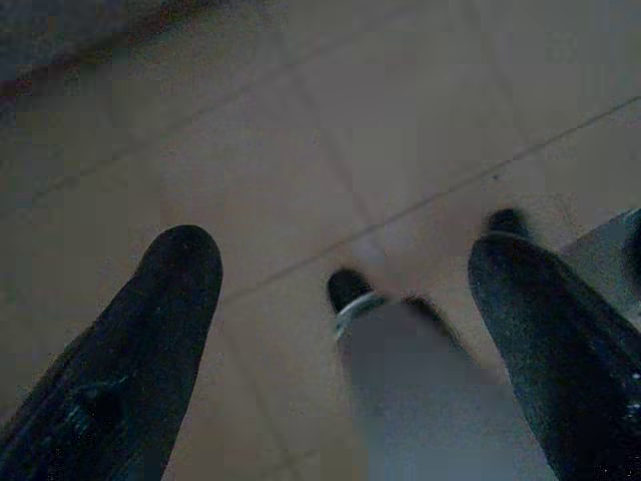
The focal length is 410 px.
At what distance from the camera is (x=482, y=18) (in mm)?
625

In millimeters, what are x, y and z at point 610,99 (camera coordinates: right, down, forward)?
(439, -214, 617)

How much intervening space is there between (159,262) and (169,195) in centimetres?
63.2

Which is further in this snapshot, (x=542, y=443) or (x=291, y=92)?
(x=291, y=92)

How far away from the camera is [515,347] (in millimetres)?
83

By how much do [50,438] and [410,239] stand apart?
0.62 metres

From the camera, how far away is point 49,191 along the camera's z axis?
0.70 metres

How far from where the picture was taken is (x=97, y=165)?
26.79 inches

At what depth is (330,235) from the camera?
0.65 metres

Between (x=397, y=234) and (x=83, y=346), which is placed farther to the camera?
(x=397, y=234)

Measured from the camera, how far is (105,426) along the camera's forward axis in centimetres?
5.8

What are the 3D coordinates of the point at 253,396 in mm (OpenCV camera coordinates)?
(-115, 258, 667)

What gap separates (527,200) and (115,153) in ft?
2.20

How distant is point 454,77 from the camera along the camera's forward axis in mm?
632

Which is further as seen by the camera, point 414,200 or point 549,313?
point 414,200

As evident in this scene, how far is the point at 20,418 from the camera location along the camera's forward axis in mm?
54

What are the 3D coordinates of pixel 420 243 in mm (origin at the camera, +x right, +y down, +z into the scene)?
(153, 6, 645)

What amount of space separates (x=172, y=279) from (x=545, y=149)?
2.230ft

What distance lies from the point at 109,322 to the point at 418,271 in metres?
0.61

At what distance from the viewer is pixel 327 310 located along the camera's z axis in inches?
25.91

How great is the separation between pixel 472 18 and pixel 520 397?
2.253 feet
